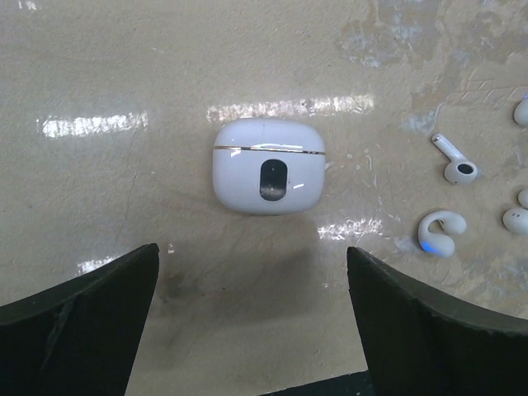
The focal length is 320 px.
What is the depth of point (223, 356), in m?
0.174
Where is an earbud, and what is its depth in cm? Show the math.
Location: (435, 243)
Opposite edges: (429, 253), (450, 211)
Size in pixels = sqrt((450 - 429)^2 + (253 - 211)^2) = 47 px
Physical size: about 2.7 cm
Distance from the camera = focal length * physical size / size in pixels = 320 * 2.7 / 47 = 18.4 cm
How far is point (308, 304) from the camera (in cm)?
17.9
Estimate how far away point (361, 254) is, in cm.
12.6
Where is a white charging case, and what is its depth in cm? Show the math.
Location: (268, 160)
Opposite edges: (213, 166), (324, 166)
Size in pixels = 324 - 213 = 111 px
Physical size: about 5.1 cm
Distance from the camera = focal length * physical size / size in pixels = 320 * 5.1 / 111 = 14.7 cm
